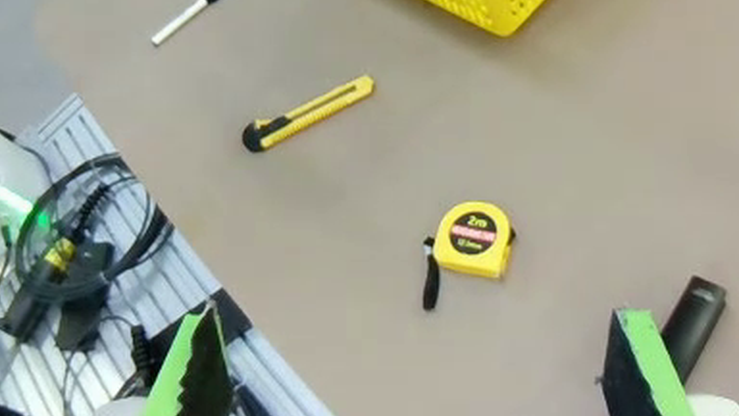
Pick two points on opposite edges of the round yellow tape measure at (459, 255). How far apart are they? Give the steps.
Physical size ≈ 6.8 cm
Endpoints: (425, 254), (508, 258)
Apparent size = √((508 − 425)² + (258 − 254)²) = 83 px
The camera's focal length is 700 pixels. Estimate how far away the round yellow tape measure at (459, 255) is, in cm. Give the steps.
Depth = focal length × physical size / apparent size = 700 × 6.8 / 83 = 57.3 cm
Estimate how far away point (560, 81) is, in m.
0.64
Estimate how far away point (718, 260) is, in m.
0.49
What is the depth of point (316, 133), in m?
0.69
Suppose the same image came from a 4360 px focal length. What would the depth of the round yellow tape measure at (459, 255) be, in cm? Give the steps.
Depth = focal length × physical size / apparent size = 4360 × 6.8 / 83 = 357.2 cm
